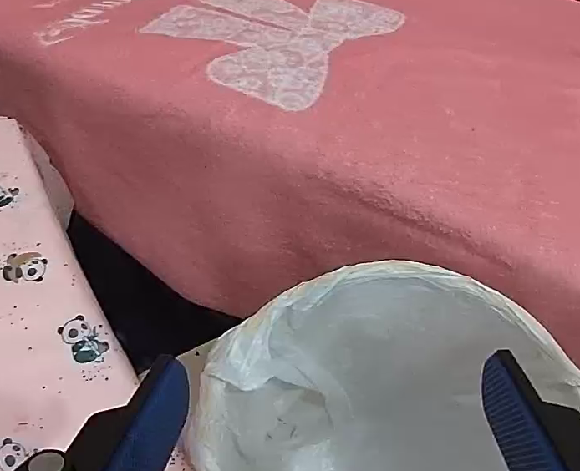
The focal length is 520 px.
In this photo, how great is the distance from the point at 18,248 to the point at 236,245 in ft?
0.635

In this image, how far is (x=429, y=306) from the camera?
35.7 cm

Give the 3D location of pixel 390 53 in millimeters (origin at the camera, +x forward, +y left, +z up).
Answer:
(501, -102, 189)

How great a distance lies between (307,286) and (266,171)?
0.394ft

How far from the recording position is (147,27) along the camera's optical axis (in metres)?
0.486

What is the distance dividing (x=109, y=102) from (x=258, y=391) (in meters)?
0.310

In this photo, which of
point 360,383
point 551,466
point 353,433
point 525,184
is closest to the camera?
point 551,466

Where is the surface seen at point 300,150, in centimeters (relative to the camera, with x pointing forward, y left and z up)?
(39.1, -0.8, 6.5)

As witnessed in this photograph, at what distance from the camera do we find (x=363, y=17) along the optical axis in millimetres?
552

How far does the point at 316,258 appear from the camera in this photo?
43.5 cm

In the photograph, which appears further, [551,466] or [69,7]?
[69,7]

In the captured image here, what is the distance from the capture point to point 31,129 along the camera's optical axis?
55.0 cm

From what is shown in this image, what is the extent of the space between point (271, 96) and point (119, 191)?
8.04 inches

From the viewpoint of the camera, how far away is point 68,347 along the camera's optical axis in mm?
293

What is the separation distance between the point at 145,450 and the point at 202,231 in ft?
1.266

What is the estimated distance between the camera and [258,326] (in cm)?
29.9

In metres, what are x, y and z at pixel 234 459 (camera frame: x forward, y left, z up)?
(0.256, 0.031, -0.120)

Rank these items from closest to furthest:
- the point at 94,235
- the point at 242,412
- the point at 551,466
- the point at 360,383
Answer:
1. the point at 551,466
2. the point at 242,412
3. the point at 360,383
4. the point at 94,235

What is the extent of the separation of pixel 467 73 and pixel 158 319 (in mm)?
452

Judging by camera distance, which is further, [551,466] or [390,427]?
[390,427]

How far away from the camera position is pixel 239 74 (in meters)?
0.434

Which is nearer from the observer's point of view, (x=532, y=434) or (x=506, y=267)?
(x=532, y=434)

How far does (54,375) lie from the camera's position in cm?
27.9
